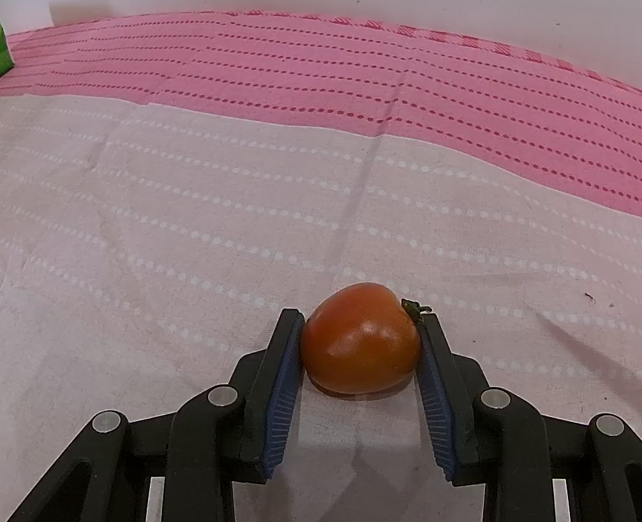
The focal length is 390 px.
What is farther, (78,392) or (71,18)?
(71,18)

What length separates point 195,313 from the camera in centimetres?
13.7

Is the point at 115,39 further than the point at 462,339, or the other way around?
the point at 115,39

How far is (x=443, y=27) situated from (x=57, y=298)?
0.311 metres

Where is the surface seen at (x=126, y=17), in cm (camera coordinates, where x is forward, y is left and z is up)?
(31.0, 20.6, 23.9)

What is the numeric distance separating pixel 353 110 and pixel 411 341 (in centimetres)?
13.9

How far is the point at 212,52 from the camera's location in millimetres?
249

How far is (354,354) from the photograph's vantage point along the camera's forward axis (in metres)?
0.104

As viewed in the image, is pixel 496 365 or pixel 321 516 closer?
pixel 321 516

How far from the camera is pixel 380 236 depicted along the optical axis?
0.500ft

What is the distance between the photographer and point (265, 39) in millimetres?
255

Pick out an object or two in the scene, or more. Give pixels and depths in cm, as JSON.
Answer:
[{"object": "red tomato", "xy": [359, 348], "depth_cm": 10.4}, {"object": "pink cloth", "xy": [164, 236], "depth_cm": 15.6}]

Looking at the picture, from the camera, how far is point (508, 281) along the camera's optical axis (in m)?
0.138

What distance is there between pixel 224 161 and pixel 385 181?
77 mm

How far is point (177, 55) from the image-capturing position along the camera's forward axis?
0.249 m

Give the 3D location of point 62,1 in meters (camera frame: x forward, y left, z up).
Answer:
(0.319, 0.322, 0.294)

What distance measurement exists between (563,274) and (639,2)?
0.245 metres

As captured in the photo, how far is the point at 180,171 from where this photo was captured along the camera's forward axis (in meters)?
0.178
